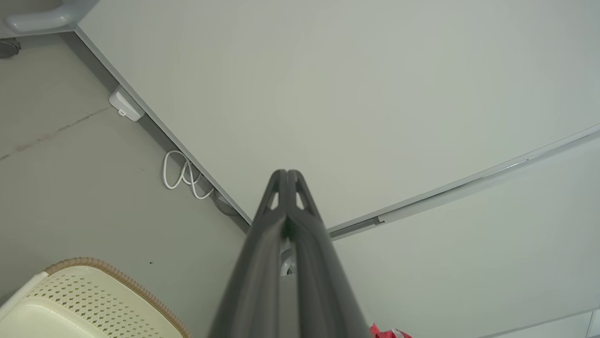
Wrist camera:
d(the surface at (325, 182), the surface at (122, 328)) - 0.617 m
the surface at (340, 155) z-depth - 0.768 m
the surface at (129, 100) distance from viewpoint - 0.677 m
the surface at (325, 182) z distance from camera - 0.824 m
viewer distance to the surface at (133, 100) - 0.681 m
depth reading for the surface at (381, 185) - 0.829 m
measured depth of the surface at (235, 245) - 0.909 m
